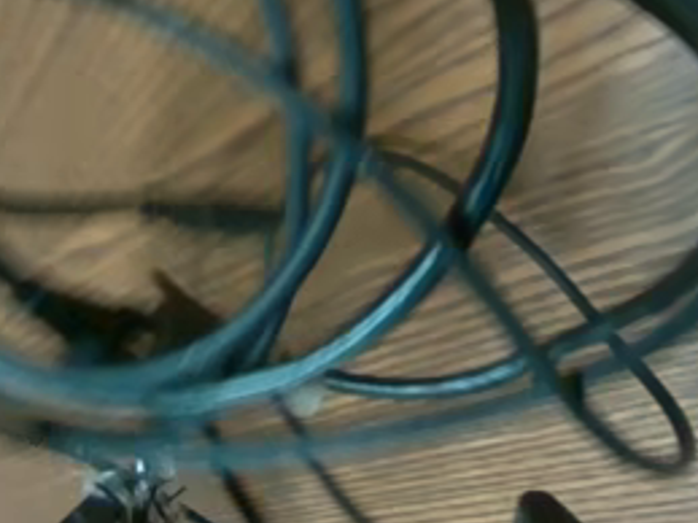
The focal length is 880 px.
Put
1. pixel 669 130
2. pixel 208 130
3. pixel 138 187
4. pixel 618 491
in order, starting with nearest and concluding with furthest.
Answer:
pixel 669 130, pixel 618 491, pixel 208 130, pixel 138 187

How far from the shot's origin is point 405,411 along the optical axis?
28.2cm

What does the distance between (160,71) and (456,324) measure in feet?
0.509

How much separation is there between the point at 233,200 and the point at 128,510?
9.29 inches

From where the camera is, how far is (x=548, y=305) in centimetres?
23.8

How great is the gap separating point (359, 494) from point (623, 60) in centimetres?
17.1

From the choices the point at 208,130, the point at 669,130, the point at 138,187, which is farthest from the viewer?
the point at 138,187

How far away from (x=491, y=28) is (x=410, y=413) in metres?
0.122

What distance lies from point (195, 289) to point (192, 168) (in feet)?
0.158

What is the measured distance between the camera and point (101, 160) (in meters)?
0.370

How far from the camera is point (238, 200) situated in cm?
31.5

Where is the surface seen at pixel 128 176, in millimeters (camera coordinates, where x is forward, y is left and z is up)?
(358, 91, 35)

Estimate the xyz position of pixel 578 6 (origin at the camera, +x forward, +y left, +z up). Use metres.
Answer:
(0.213, -0.057, 0.063)

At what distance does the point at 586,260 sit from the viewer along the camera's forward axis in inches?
8.96

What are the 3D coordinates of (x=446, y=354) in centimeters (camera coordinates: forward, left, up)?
(26.6, -2.9, -2.8)

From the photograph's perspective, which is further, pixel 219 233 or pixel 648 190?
pixel 219 233

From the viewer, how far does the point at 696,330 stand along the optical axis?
212mm

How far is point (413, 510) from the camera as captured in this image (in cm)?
28.8

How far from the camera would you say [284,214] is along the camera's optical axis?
299 millimetres

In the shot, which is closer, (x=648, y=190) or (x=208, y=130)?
(x=648, y=190)

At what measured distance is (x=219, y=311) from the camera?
0.335m
